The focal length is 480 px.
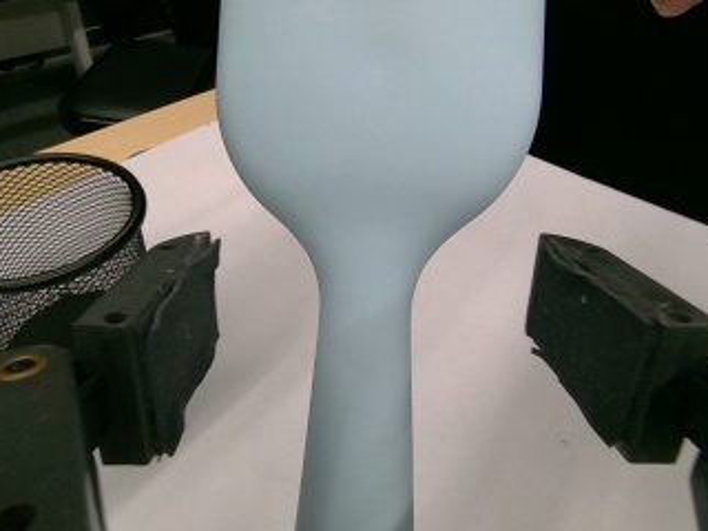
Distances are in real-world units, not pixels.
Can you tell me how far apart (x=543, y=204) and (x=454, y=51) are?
1.175 ft

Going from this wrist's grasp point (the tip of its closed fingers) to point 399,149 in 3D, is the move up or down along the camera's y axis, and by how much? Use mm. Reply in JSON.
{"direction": "up", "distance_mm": 24}

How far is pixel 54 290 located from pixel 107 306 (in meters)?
0.127

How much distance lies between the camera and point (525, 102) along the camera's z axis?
94mm

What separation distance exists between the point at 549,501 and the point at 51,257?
0.282 m

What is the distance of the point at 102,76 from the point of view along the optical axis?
0.991 metres

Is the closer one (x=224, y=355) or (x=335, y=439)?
(x=335, y=439)

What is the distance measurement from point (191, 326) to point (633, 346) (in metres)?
0.075

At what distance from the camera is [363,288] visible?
3.80 inches

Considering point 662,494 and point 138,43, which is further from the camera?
point 138,43

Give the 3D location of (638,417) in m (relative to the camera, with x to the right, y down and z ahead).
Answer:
(0.045, 0.024, 0.077)

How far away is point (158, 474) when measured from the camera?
0.220 meters

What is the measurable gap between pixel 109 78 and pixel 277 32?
1088 millimetres

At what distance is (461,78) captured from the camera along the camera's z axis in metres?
0.089

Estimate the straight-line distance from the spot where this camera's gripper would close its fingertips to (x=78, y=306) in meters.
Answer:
0.143

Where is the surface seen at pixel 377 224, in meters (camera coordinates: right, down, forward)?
(0.004, -0.008, 0.094)

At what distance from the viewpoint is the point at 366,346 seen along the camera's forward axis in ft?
0.319

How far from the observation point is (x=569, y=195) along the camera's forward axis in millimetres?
430

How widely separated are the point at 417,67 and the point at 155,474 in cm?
21.5

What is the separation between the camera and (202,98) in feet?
1.758

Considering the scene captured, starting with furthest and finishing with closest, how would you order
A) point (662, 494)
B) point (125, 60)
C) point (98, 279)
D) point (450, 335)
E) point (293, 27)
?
point (125, 60), point (450, 335), point (662, 494), point (98, 279), point (293, 27)

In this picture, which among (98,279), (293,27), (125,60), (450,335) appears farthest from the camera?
(125,60)

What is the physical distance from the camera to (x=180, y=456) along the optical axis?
0.227m

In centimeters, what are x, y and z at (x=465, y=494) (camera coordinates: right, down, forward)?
(5.4, 11.0, 23.1)

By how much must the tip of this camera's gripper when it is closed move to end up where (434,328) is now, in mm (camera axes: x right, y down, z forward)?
(43, 38, 192)

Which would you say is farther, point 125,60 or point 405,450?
point 125,60

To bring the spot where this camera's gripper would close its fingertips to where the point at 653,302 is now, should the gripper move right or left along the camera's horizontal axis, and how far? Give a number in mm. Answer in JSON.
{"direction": "right", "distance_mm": 42}
